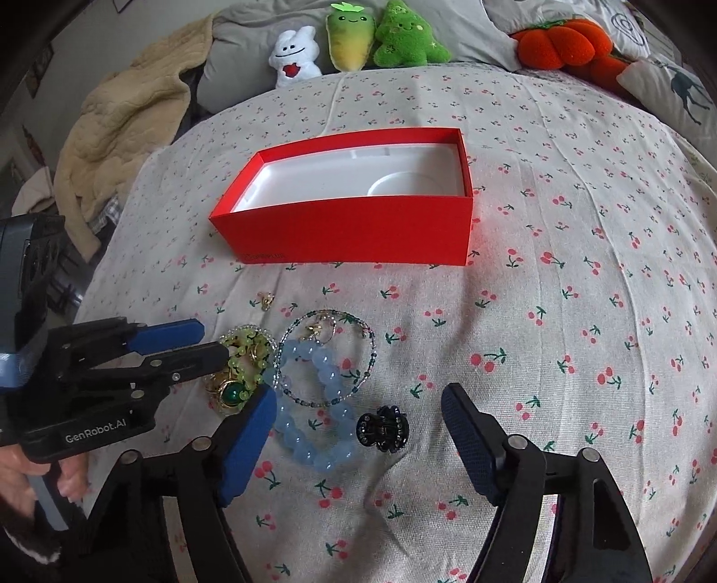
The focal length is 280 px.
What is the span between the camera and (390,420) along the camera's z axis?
12.1 cm

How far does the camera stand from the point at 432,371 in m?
0.139

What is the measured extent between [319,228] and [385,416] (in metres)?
0.117

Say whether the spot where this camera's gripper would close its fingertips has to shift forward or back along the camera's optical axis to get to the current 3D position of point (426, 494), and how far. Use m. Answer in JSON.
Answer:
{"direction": "back", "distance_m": 0.025}

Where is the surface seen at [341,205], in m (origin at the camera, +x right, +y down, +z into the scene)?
(-0.010, -0.062, 0.145)

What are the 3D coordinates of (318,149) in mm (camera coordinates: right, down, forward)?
(-35, -141, 202)

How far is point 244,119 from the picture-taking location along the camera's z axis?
364 mm

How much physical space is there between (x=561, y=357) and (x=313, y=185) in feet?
0.671

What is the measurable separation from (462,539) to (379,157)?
245 millimetres

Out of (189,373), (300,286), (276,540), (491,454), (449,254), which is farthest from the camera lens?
(300,286)

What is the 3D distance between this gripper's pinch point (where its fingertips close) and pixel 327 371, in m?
0.031

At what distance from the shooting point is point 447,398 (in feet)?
0.342

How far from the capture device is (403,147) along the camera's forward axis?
0.597ft

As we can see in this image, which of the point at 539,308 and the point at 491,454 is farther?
the point at 539,308

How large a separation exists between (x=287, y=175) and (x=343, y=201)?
0.103 meters

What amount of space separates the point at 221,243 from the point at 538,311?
10.26 inches

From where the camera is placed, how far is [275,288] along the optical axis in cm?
19.6

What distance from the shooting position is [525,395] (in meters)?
0.117

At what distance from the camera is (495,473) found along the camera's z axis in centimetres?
6.3

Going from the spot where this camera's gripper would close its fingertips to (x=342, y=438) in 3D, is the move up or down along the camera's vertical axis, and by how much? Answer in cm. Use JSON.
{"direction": "down", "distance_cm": 2.6}

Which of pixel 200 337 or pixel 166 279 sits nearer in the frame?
pixel 200 337

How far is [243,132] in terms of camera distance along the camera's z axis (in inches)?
14.03

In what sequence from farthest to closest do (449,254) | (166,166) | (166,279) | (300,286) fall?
1. (166,166)
2. (166,279)
3. (300,286)
4. (449,254)

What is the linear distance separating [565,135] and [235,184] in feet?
1.266

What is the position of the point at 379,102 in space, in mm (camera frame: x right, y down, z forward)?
(26, -292, 296)

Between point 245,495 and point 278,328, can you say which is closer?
point 245,495

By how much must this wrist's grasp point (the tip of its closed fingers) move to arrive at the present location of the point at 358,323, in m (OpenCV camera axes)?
(-0.002, -0.032, 0.034)
